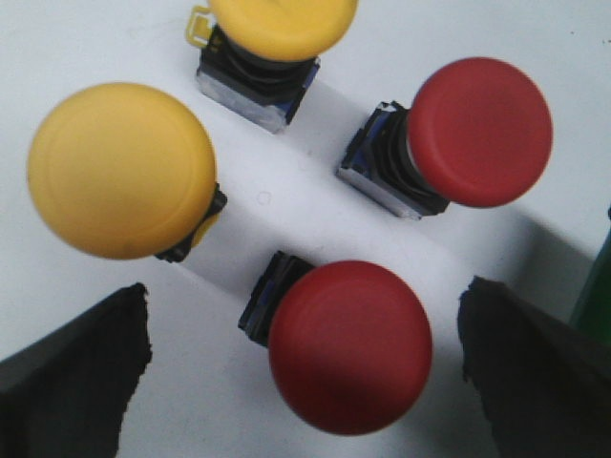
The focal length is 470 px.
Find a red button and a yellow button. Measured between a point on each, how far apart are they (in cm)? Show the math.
Red button: pixel (350, 345), depth: about 10.5 cm
Yellow button: pixel (121, 169), depth: about 9.9 cm
Offset across the image: about 6.2 cm
Depth offset = 10.5 - 9.9 = 0.6 cm
Distance = sqrt(offset across the image^2 + depth offset^2) = sqrt(6.2^2 + 0.6^2) = 6.2 cm
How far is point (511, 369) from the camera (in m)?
0.088
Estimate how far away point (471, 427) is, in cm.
18.8
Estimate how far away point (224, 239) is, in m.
0.176
